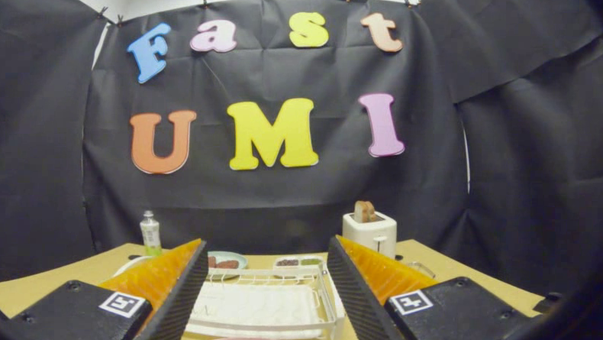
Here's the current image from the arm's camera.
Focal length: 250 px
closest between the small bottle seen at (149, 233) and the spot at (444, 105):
small bottle seen at (149, 233)
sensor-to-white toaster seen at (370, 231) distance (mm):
607
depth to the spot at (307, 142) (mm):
951
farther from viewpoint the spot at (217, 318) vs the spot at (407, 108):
spot at (407, 108)
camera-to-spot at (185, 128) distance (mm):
898
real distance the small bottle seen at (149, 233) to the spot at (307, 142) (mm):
674
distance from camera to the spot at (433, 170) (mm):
1003
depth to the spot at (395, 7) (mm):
1048
